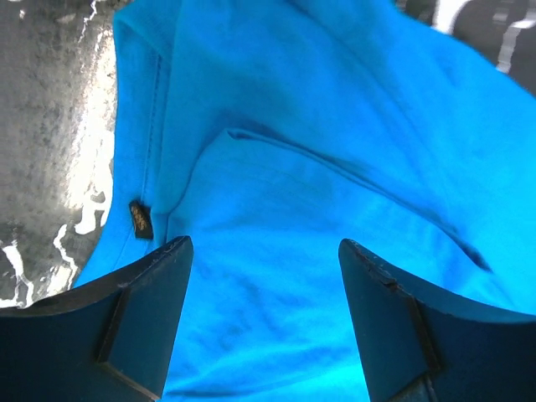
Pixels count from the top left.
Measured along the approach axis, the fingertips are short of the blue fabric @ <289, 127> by 3 cm.
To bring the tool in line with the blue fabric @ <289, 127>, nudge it right.
